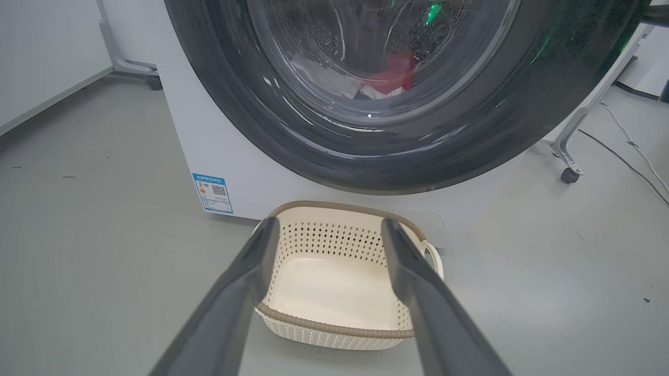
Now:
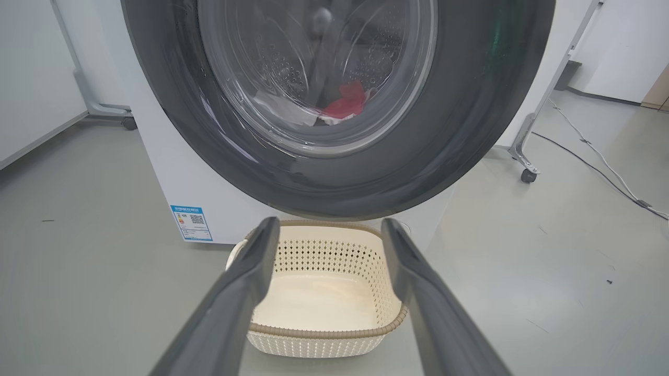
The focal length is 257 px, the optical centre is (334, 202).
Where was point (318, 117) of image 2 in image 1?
[359, 89]
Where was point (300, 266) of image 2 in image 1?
[320, 249]
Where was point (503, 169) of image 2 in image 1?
[542, 166]
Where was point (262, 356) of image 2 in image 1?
[277, 339]
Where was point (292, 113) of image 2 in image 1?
[331, 82]
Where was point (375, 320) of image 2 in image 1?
[395, 316]
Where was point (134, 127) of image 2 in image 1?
[158, 87]
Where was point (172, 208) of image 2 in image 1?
[194, 176]
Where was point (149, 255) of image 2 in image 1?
[168, 221]
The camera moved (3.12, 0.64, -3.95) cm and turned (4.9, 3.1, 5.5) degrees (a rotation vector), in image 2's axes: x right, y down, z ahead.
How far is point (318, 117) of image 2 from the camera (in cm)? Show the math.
Same point in image 1: (359, 89)
Lens distortion: small
Without the rotation = (359, 89) rotated by (-4.9, -3.1, -5.5) degrees = (335, 113)
Disparity in x = 335 − 318 = 17 px
Pixels from centre = 335 − 334 = 1 px
Depth = (focal length × move right − pixels from centre × move ahead) ÷ disparity = (257 × 3.12 − 1 × (-3.95)) ÷ 17 = (801.84 − (-3.95)) ÷ 17 = 805.79 ÷ 17 = 47.4 cm
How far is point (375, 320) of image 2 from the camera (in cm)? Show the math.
Same point in image 1: (395, 316)
Lens distortion: small
Without the rotation = (395, 316) rotated by (-4.9, -3.1, -5.5) degrees = (395, 336)
Disparity in x = 395 − 375 = 20 px
Pixels from centre = 395 − 334 = 61 px
Depth = (focal length × move right − pixels from centre × move ahead) ÷ disparity = (257 × 3.12 − 61 × (-3.95)) ÷ 20 = (801.84 − (-240.95)) ÷ 20 = 1042.79 ÷ 20 = 52.1 cm
